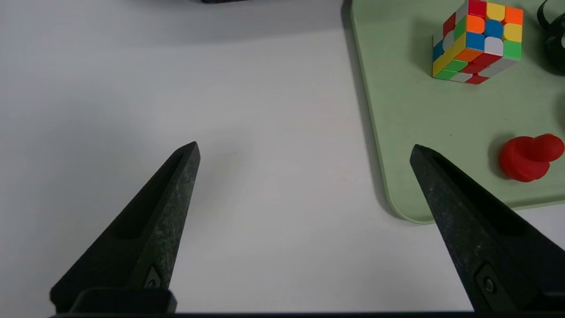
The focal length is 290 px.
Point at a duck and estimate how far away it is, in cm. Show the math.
Location: (527, 157)
Edges: (530, 137), (534, 179)
Size in pixels = √((534 − 530)² + (179 − 137)²) = 42 px
Actual size ≈ 4.2 cm
Distance = focal length × actual size / size in pixels = 290 × 4.2 / 42 = 29.0 cm
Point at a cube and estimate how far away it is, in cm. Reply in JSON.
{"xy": [479, 42], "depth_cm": 26.2}
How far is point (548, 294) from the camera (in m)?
0.06
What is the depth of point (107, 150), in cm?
27.6
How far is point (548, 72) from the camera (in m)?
0.33
